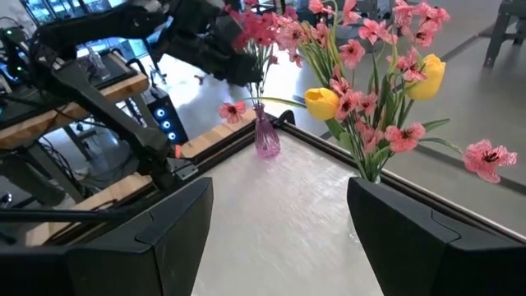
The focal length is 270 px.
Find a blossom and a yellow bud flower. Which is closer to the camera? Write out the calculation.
Blossom: pixel (485, 157), depth ≈ 21.8 cm
Yellow bud flower: pixel (322, 99), depth ≈ 27.3 cm
Depths: 21.8 < 27.3
Answer: blossom
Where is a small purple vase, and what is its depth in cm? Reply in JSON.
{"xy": [267, 140], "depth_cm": 75.4}
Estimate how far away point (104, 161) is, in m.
2.344
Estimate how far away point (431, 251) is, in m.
0.064
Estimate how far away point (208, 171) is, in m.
0.759
